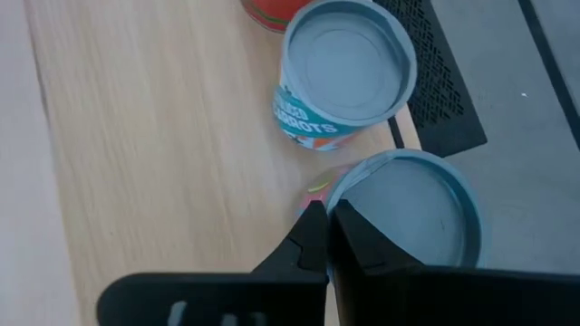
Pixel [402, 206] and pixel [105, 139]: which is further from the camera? Pixel [105, 139].
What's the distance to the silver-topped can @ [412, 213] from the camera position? That's 0.117 m.
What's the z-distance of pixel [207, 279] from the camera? It's roughly 0.035 m from the lens.
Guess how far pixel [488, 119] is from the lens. Its depth is about 0.989 m.
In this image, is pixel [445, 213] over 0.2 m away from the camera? No
